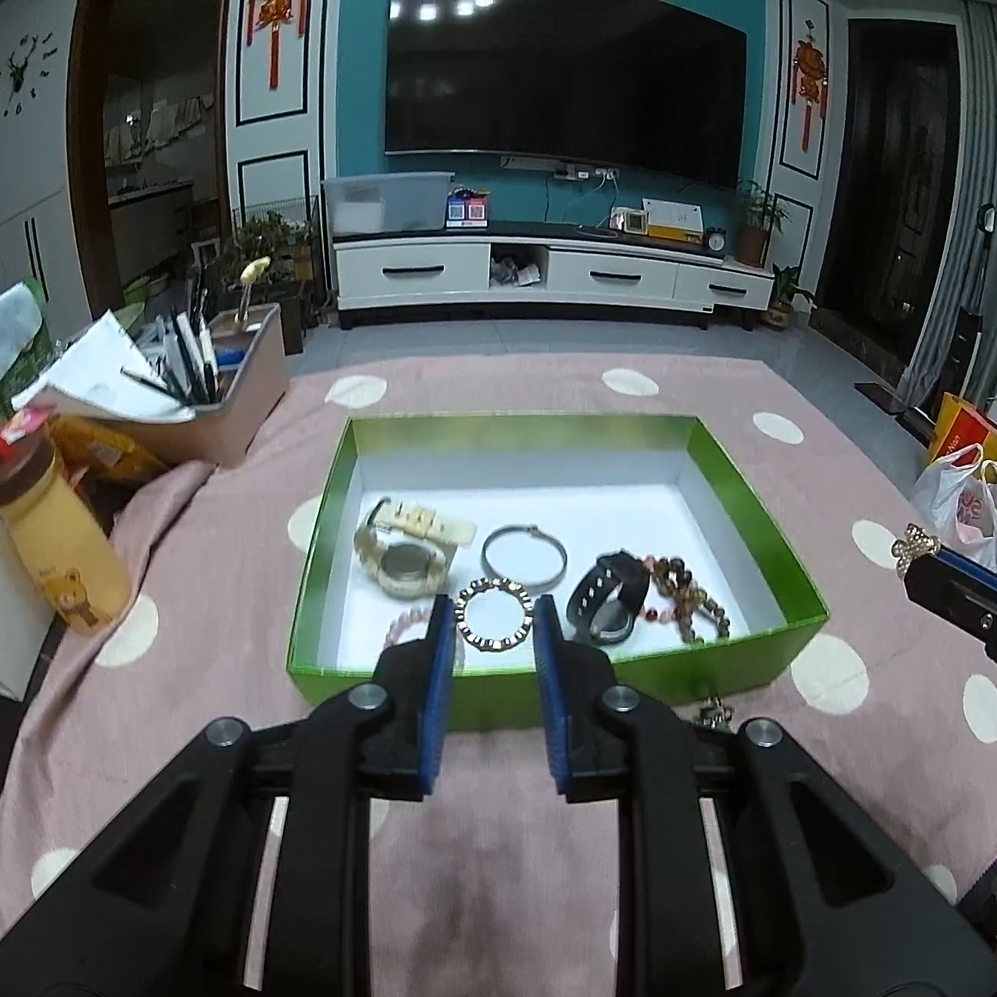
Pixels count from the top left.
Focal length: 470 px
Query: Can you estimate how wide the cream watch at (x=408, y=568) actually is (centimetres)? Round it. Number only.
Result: 6
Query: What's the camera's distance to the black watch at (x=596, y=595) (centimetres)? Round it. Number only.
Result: 24
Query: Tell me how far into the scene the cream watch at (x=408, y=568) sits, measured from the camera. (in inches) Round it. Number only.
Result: 12
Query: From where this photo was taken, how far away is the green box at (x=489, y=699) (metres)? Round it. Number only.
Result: 0.20
